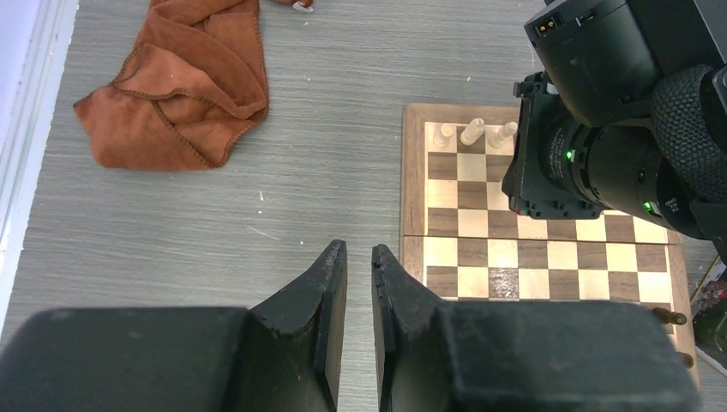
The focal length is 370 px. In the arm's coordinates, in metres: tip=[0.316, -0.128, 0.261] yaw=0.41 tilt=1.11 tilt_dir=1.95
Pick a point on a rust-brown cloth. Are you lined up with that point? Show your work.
Rust-brown cloth: at (165, 119)
Going straight down, the gripper lands at: (349, 279)
Error right in the image ≈ -0.188 m
Error up in the image ≈ 0.156 m
Image right, in the arm's axes = (cos(yaw), sin(yaw)) = (cos(0.41), sin(0.41)) = (0.917, 0.399)
Image up, in the arm's axes = (-sin(yaw), cos(yaw)) = (-0.399, 0.917)
Move = error right * image right + error up * image up = -0.188 * (0.917, 0.399) + 0.156 * (-0.399, 0.917) = (-0.235, 0.068) m
New position = tip + move = (0.316, -0.128) + (-0.235, 0.068) = (0.081, -0.060) m
Length of the move = sqrt((-0.235)^2 + 0.068^2) = 0.245 m
Lined up (within 0.02 m)? 0.245 >= 0.02, so no
